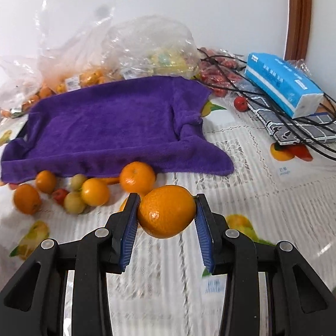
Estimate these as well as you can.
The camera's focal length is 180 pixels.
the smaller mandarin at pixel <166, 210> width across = 36 mm.
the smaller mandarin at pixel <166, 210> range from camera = 100 mm.
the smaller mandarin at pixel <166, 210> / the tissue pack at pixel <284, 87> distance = 293 mm.
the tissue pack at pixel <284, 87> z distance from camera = 255 mm.
